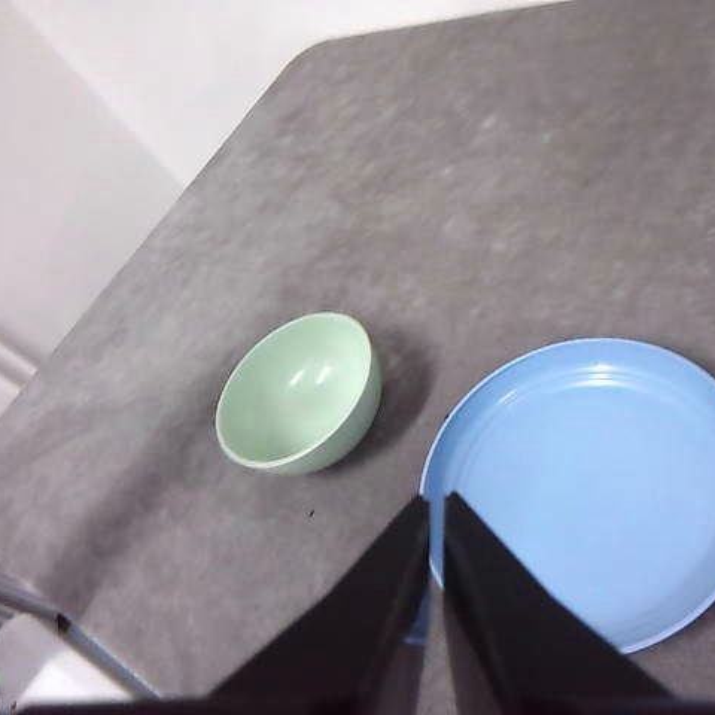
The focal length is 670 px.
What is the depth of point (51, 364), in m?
0.77
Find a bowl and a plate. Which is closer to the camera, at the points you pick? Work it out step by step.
Bowl: at (298, 393), depth ≈ 56.1 cm
Plate: at (592, 484), depth ≈ 40.9 cm
Comparison: 40.9 < 56.1
Closer: plate
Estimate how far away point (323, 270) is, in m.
0.65
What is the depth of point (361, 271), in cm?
62.7
